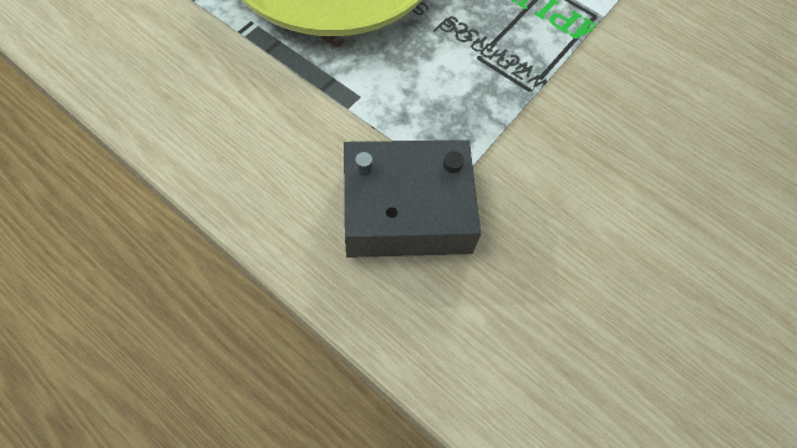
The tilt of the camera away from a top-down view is 26 deg.
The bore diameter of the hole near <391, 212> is 7 millimeters.
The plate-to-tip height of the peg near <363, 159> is 11 millimeters.
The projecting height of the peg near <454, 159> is 6 millimeters.
